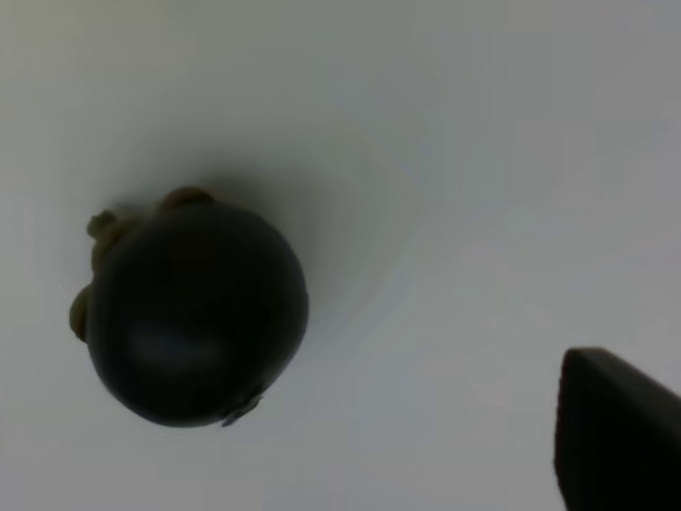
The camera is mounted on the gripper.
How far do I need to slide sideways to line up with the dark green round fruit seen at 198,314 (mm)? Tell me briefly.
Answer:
From here, 17 millimeters left.
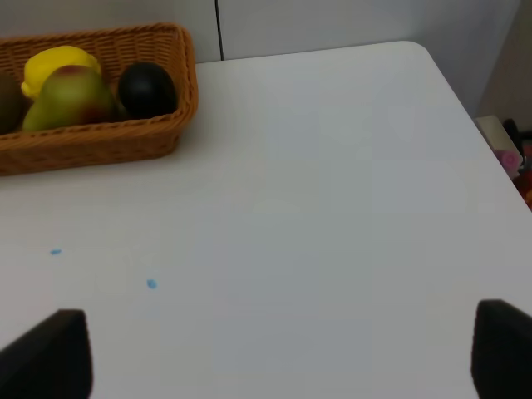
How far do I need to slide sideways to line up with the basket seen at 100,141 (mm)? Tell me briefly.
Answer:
From here, 169 millimeters left.
